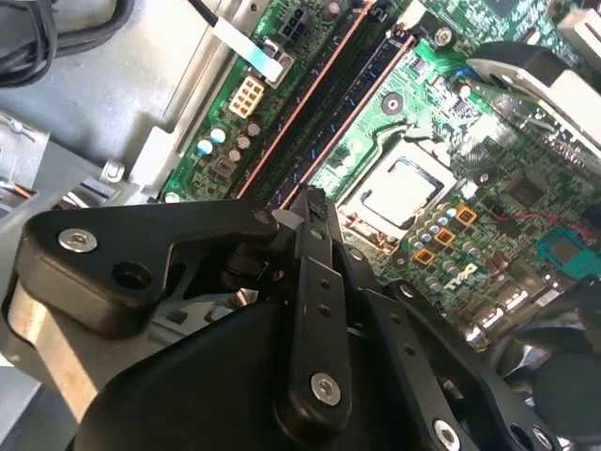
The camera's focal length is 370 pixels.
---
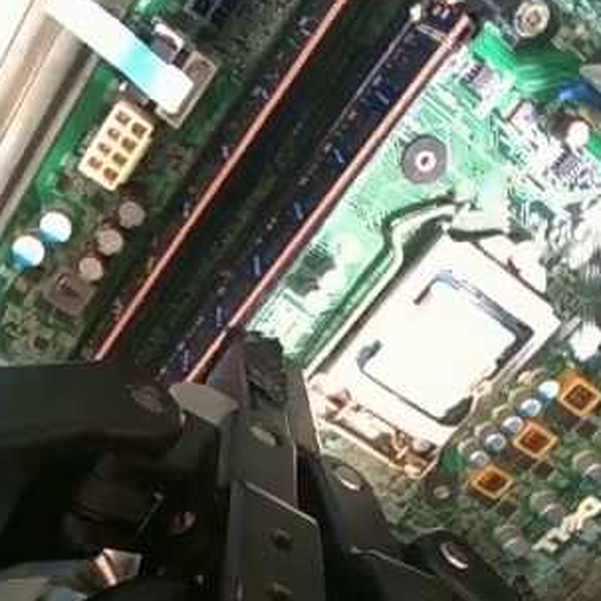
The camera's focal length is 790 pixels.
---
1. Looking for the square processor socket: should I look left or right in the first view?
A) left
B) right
B)
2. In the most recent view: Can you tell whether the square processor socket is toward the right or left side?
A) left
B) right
B)
